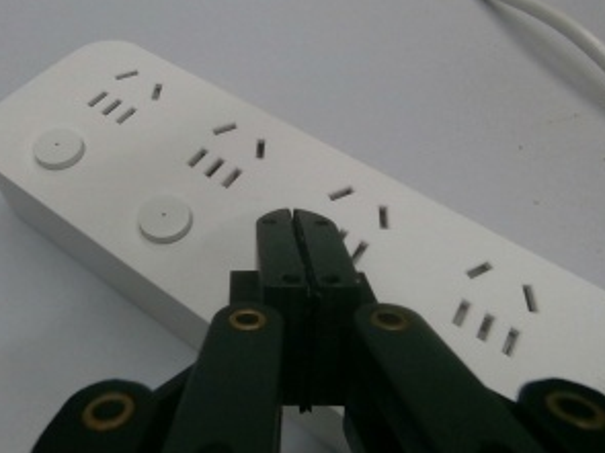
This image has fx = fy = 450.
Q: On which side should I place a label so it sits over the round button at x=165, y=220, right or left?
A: Left
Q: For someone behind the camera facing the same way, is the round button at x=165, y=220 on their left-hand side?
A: Yes
